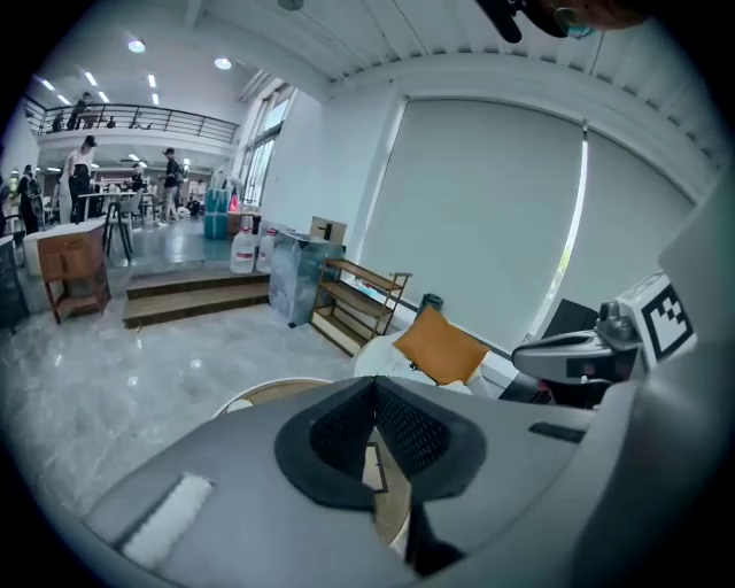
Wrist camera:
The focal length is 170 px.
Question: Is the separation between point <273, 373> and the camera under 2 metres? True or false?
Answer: true

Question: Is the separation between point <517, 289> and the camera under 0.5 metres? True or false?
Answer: false

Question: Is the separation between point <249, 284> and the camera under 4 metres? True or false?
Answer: true

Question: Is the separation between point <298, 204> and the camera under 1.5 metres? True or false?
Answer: false

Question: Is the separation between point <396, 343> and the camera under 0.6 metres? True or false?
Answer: false

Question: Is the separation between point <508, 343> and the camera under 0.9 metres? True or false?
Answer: false

